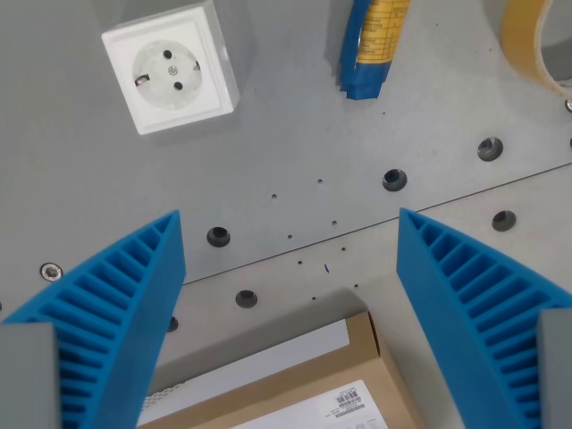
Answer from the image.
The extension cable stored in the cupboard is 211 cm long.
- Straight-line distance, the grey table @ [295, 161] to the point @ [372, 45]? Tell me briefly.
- Around 4.0 in, point to point.
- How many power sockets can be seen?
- Just one
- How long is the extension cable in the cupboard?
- The extension cable is 211 cm long.
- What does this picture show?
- A gripper with blue ribbed fingers is above a grey surface with holes in it, with a white power socket, a cardboard box, a blue and yellow object and part of a tan ring around it.
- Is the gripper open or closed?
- The gripper is open.
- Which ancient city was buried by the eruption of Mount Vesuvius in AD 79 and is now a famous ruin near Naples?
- Pompeii
